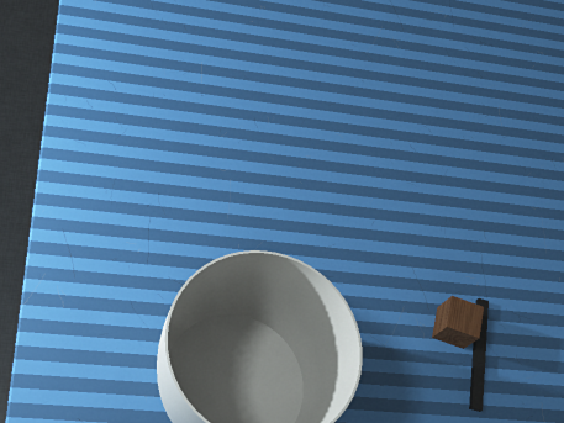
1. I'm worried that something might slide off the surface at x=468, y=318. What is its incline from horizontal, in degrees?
0 degrees
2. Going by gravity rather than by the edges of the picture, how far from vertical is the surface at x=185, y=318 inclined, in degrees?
11 degrees
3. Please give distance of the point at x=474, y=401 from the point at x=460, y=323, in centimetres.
7.3 cm
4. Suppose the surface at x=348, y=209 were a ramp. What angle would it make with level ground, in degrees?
0 degrees
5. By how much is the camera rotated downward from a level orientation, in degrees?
59 degrees
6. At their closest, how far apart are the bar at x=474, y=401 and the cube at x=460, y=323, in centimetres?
0.7 cm
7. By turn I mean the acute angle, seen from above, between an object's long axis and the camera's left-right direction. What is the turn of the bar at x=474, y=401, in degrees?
80 degrees
